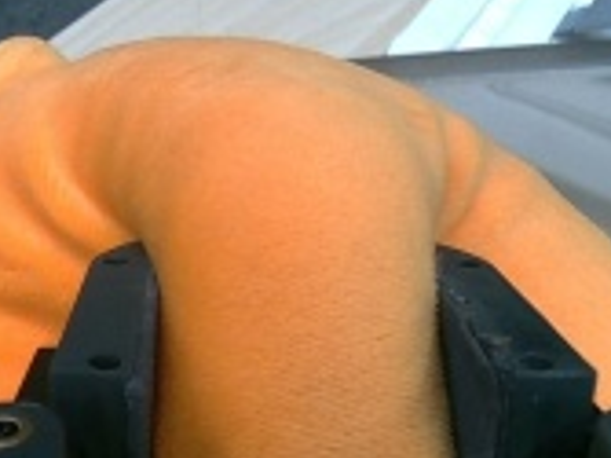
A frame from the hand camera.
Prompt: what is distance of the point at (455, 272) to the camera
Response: I'd estimate 99 millimetres.

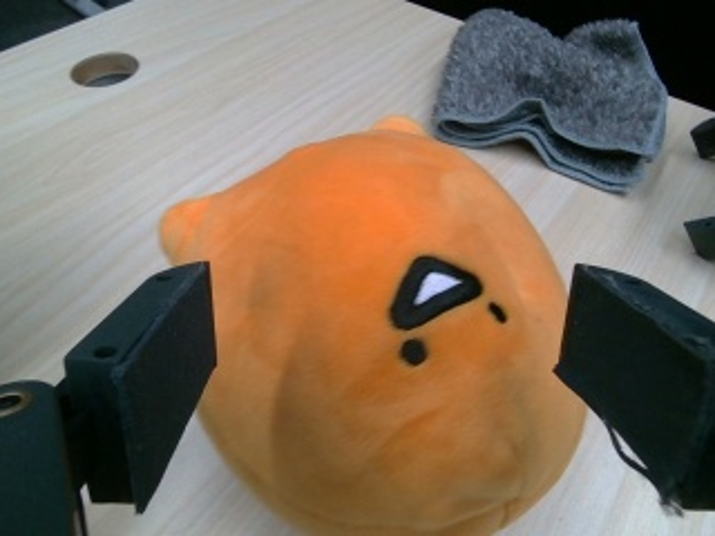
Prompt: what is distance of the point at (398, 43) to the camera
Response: I'd estimate 396 millimetres.

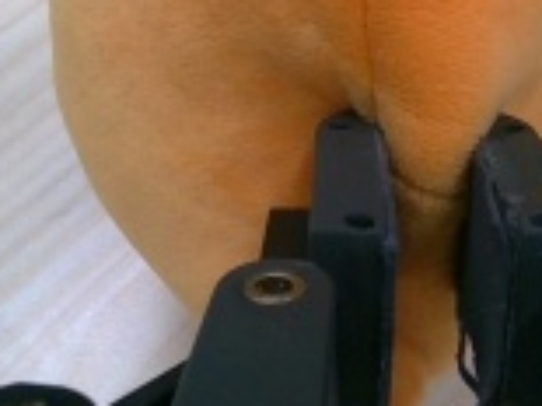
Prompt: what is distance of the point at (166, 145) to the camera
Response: I'd estimate 106 millimetres.

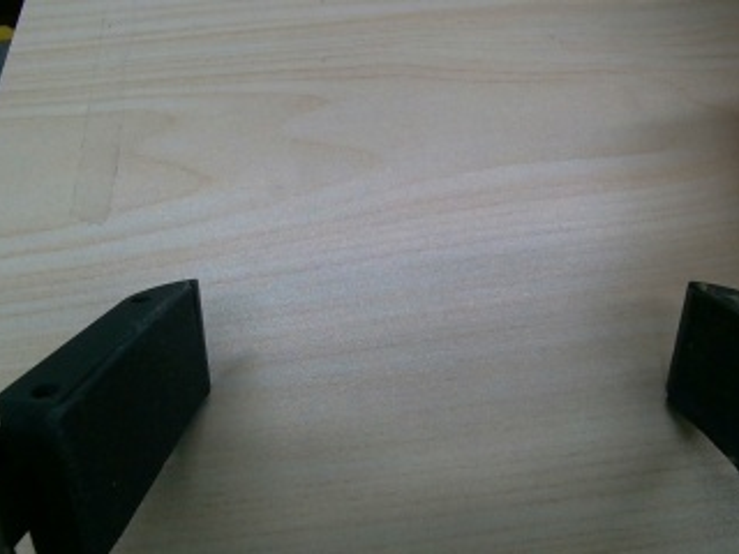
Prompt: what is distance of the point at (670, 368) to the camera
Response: I'd estimate 92 millimetres.

